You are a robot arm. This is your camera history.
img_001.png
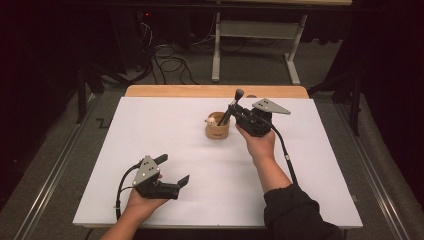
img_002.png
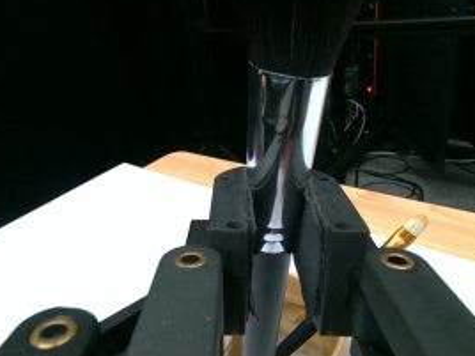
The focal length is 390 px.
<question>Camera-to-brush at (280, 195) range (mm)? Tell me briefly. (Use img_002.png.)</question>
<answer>Roughly 90 millimeters from the viewpoint.</answer>
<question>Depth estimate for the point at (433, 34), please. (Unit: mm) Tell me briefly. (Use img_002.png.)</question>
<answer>I'd say 869 millimeters.</answer>
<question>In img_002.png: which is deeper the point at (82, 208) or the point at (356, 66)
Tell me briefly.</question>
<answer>The farther one is the point at (356, 66).</answer>
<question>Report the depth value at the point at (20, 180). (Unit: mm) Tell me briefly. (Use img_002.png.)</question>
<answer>Estimated at 1083 millimeters.</answer>
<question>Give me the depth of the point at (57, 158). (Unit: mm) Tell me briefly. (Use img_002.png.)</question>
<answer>The point at (57, 158) sits about 1156 millimeters away.</answer>
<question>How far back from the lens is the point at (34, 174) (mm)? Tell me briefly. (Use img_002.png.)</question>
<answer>1112 millimeters from the camera.</answer>
